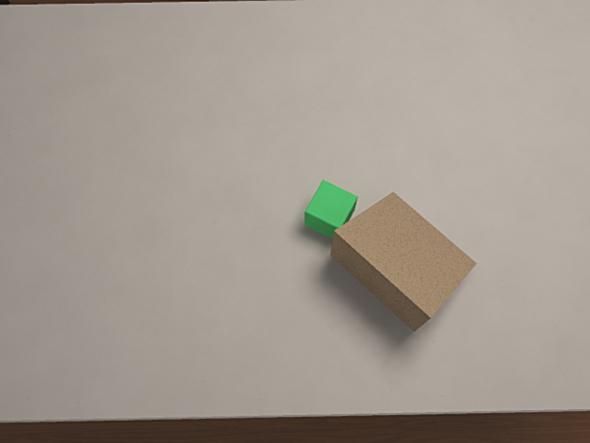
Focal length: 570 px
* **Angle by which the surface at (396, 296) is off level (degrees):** 90 degrees
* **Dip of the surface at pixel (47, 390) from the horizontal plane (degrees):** 0 degrees
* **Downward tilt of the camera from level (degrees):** 70 degrees
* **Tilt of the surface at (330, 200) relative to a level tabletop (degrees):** 0 degrees
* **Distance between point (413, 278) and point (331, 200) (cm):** 14 cm
